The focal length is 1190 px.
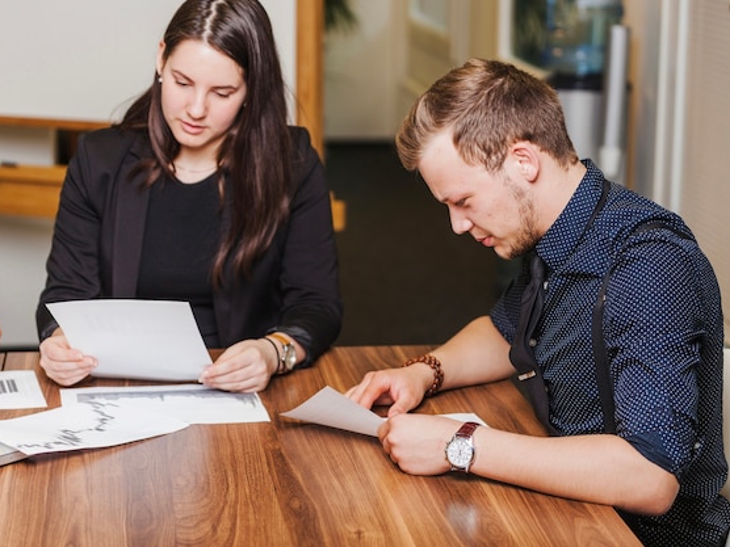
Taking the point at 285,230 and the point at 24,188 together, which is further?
the point at 24,188

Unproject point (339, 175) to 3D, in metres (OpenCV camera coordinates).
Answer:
(-0.17, -0.64, 7.74)

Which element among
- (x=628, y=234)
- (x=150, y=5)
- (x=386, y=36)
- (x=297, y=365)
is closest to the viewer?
(x=628, y=234)

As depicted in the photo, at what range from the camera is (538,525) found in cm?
156

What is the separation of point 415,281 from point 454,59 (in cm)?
302

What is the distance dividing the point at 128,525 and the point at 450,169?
707mm

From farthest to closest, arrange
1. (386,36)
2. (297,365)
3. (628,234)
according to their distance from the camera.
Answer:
(386,36), (297,365), (628,234)

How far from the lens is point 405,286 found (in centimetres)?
543

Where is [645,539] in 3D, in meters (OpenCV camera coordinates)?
(0.44, 0.42, 1.87)

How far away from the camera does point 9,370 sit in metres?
2.13

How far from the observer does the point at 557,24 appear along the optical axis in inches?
205

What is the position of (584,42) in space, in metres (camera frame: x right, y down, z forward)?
(0.93, -0.98, 5.05)

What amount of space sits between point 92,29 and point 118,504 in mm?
2050

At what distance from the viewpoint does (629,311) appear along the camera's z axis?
5.51ft

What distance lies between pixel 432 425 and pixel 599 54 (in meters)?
3.58

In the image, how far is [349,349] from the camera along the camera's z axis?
234cm

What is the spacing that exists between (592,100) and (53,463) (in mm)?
3551

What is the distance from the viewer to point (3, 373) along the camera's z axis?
6.91 ft

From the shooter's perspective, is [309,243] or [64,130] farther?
[64,130]

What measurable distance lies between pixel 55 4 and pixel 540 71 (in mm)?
2877

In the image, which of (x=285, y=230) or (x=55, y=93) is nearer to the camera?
(x=285, y=230)

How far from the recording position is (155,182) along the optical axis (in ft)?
8.21

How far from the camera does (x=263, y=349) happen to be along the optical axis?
2.11 metres
